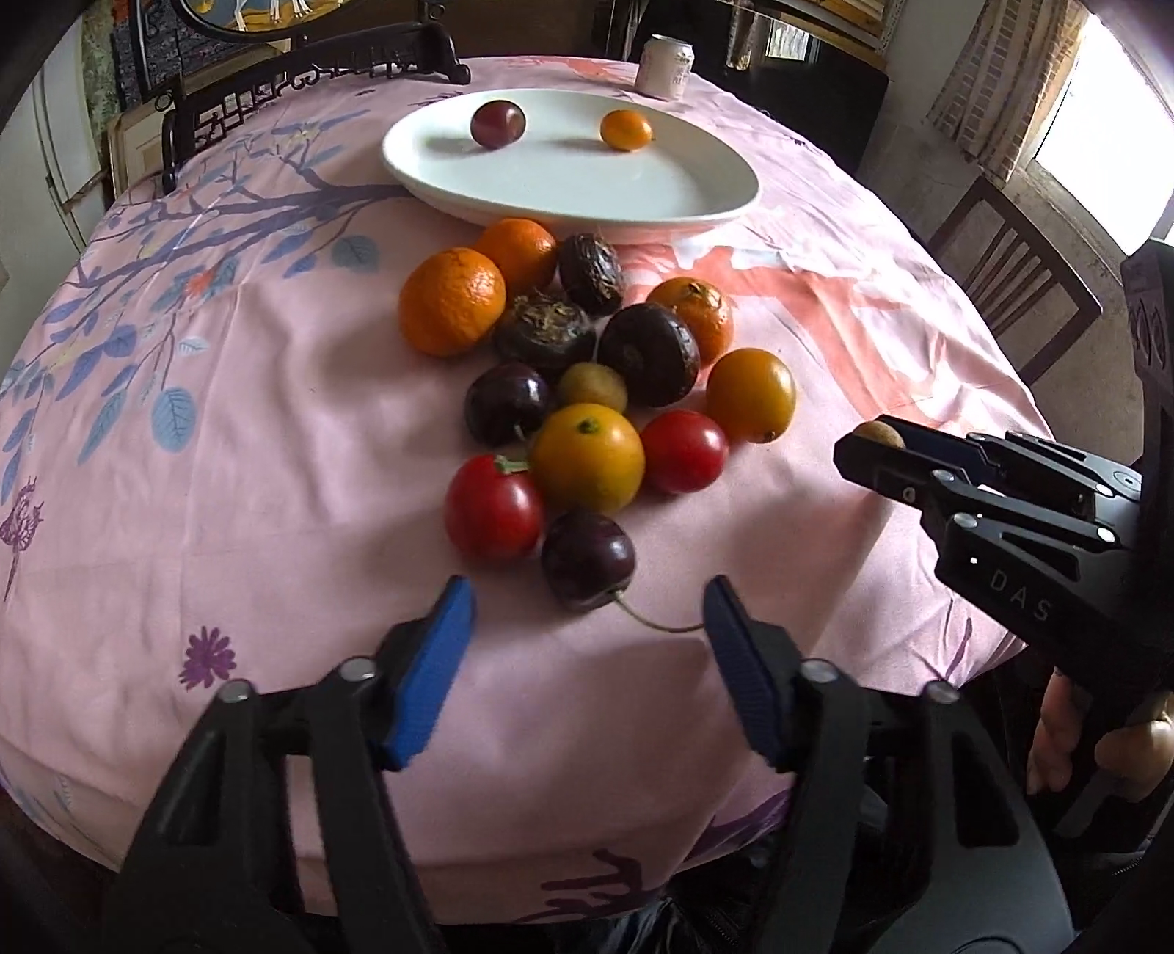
- If a fog effect that thickens with distance were added to this image, which of the dark cherry at (x=587, y=561) or the dark plum would stay more clearly visible?
[A] the dark cherry [B] the dark plum
- A
- Under the rule 'ignore the dark cherry at (x=587, y=561) unless it is the farther of it and the dark plum from the lens', is the dark cherry at (x=587, y=561) ignored?
[A] no [B] yes
- B
- Reading the picture as a north-up map, is the dark cherry at (x=587, y=561) further north than the dark plum?
[A] yes [B] no
- B
